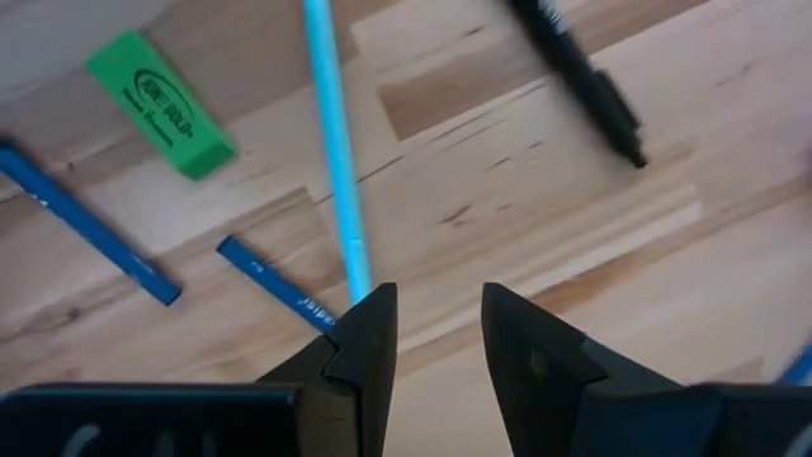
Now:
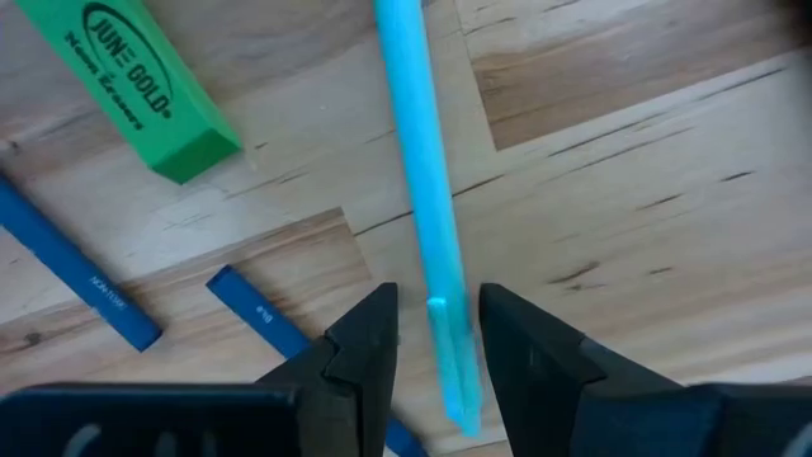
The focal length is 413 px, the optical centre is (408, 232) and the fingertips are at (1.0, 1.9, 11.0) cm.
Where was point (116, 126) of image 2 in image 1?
[155, 144]
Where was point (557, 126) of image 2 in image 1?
[433, 123]
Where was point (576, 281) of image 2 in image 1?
[457, 219]
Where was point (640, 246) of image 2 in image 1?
[492, 192]
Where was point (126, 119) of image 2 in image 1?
[162, 140]
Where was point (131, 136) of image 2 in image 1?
[165, 150]
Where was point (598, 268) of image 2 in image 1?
[470, 209]
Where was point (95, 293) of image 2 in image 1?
[133, 265]
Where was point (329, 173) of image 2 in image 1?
[295, 165]
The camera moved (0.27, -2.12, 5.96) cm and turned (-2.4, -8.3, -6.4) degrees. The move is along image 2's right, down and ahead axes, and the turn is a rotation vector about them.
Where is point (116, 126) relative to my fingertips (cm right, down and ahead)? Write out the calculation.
In image 1: (155, 144)
Lens distortion: small
With the camera's turn undone = (155, 144) rotated by (2.4, 8.3, 6.4) degrees = (240, 110)
Parallax in x = 240 − 116 = 124 px
Pixels from centre = 240 − 408 = -168 px
Depth = (focal length × move right − pixels from centre × move ahead) ÷ parallax = (413 × 0.27 − (-168) × 5.96) ÷ 124 = (111.51 − (-1001.28)) ÷ 124 = 1112.79 ÷ 124 = 9.0 cm
Right of the camera = (x − centre x) × depth ÷ focal length = (116 − 408) × 9.0 ÷ 413 = -6.4 cm
Down from the camera = (y − centre y) × depth ÷ focal length = (126 − 232) × 9.0 ÷ 413 = -2.3 cm
Offset = (right, down, depth) − fingertips = (-6.4, -2.3, 9.0) − (1.0, 1.9, 11.0) = (-7.4, -4.2, -2.0) cm
Between the fingers? no
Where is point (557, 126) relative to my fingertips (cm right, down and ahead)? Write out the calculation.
In image 1: (433, 123)
Lens distortion: small
With the camera's turn undone = (433, 123) rotated by (2.4, 8.3, 6.4) degrees = (508, 109)
Parallax in x = 508 − 557 = -49 px
Pixels from centre = 508 − 408 = 100 px
Depth = (focal length × move right − pixels from centre × move ahead) ÷ parallax = (413 × 0.27 − 100 × 5.96) ÷ (-49) = (111.51 − 596) ÷ (-49) = -484.49 ÷ (-49) = 9.9 cm
Right of the camera = (x − centre x) × depth ÷ focal length = (557 − 408) × 9.9 ÷ 413 = 3.6 cm
Down from the camera = (y − centre y) × depth ÷ focal length = (126 − 232) × 9.9 ÷ 413 = -2.5 cm
Offset = (right, down, depth) − fingertips = (3.6, -2.5, 9.9) − (1.0, 1.9, 11.0) = (2.6, -4.4, -1.1) cm
Between the fingers? no
